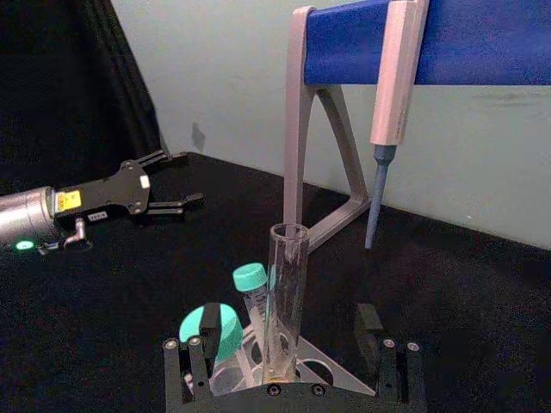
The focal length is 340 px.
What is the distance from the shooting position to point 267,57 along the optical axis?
548 millimetres

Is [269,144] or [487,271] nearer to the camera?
[487,271]

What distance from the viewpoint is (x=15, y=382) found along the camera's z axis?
33.1cm

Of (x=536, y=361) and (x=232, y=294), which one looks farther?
(x=232, y=294)

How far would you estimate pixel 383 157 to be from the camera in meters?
0.276

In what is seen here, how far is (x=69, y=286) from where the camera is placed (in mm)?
455

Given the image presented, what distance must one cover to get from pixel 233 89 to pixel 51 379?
53.0cm

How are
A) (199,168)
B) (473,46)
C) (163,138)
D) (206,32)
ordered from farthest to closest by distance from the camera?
(163,138), (199,168), (206,32), (473,46)

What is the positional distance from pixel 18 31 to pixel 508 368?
41.25 inches

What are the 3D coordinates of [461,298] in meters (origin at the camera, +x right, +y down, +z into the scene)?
(0.183, 0.090, 0.327)

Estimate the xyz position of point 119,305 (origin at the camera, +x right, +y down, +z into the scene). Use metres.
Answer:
(-0.185, 0.119, 0.403)

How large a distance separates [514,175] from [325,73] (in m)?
0.232

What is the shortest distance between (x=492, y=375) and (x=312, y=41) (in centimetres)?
32.9

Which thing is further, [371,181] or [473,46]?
[371,181]

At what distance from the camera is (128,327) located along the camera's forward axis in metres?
0.370

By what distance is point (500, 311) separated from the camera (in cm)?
30.7

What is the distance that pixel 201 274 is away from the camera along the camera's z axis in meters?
0.431

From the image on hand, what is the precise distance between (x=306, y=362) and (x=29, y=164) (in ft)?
2.940

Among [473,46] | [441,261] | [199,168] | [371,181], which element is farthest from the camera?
[199,168]

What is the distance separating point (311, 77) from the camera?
343 millimetres

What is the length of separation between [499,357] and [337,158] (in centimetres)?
34.4

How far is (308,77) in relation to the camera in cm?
34.4

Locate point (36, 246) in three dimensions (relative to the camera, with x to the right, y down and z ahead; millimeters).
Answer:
(-250, 42, 354)
